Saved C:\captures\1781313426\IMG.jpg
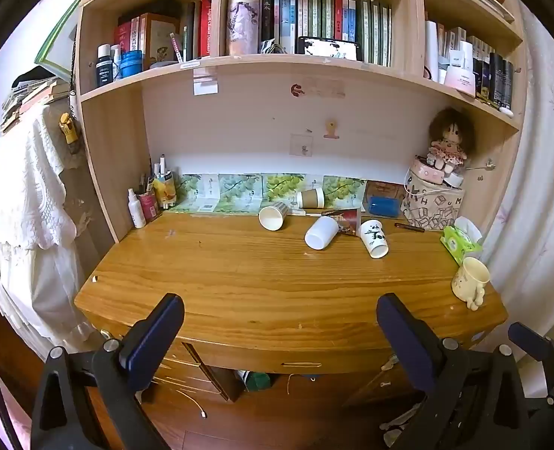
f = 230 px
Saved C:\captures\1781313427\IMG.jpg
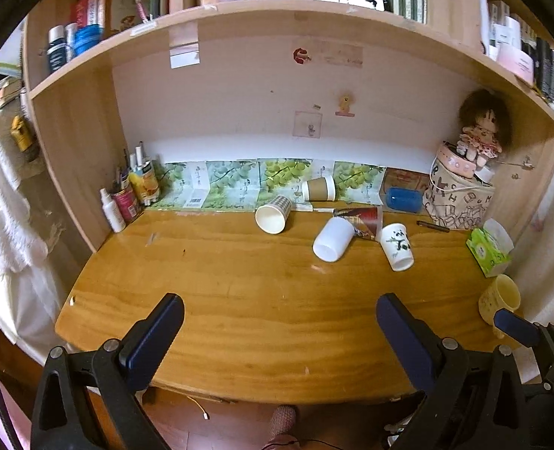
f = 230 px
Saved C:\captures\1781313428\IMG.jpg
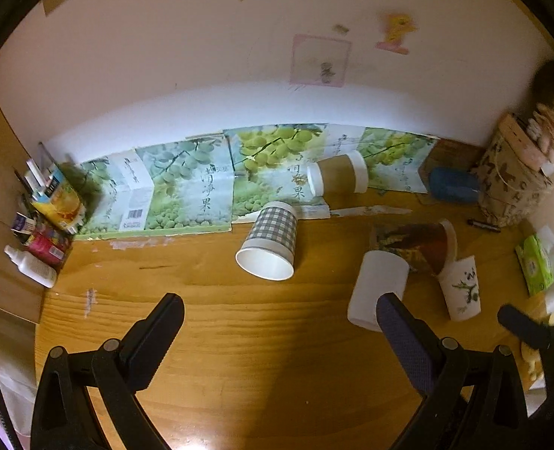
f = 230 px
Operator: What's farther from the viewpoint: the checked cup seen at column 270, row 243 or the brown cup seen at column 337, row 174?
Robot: The brown cup
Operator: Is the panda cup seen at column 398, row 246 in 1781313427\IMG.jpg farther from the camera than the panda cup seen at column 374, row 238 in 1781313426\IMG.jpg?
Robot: No
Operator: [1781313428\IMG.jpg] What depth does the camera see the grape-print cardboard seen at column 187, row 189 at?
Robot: 37.2 cm
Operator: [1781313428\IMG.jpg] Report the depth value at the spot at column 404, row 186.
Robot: 37.7 cm
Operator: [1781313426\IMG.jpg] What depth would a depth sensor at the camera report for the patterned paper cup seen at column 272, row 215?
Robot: 63.8 cm
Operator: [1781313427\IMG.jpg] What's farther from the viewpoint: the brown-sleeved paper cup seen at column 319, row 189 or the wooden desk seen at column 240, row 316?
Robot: The brown-sleeved paper cup
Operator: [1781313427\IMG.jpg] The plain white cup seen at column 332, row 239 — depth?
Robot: 44.3 cm
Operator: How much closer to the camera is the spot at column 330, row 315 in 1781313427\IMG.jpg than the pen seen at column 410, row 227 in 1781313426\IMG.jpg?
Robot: 29.1 cm
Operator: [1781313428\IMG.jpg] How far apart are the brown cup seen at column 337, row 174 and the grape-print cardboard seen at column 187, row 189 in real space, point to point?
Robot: 24.6 cm
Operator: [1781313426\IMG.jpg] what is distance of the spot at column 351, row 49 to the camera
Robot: 38.6 cm
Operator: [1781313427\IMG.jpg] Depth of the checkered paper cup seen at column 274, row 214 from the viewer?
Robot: 50.8 cm
